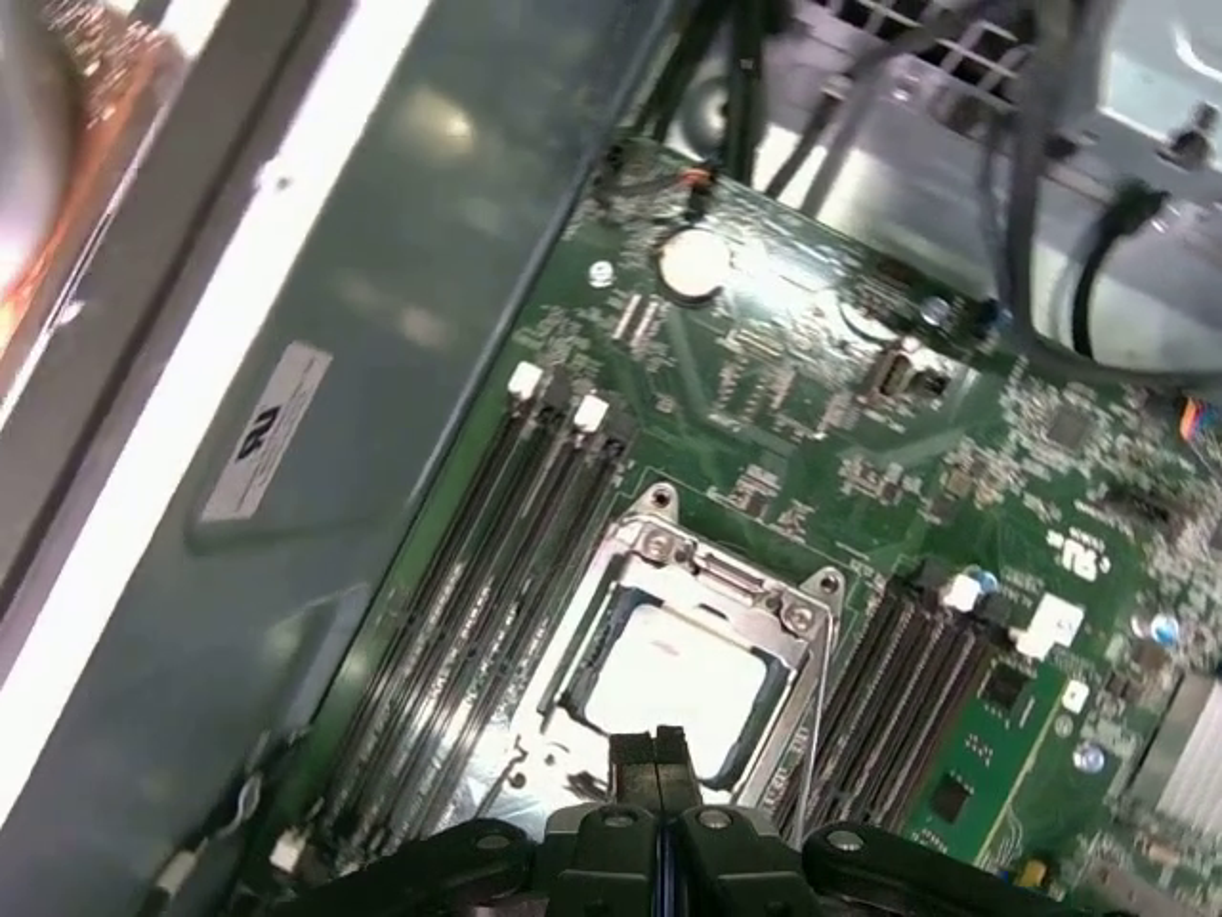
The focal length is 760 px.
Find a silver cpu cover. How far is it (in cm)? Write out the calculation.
Location: (680, 635)
Edge pixels: (554, 638), (787, 752)
Apparent size = √((787 − 554)² + (752 − 638)²) = 259 px
Real size ≈ 7.6 cm
Depth = focal length × real size ÷ apparent size = 760 × 7.6 ÷ 259 = 22.3 cm
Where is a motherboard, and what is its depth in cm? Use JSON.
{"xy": [760, 501], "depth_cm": 22.6}
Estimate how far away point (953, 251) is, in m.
0.241
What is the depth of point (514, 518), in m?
0.224
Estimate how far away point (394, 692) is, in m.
0.224
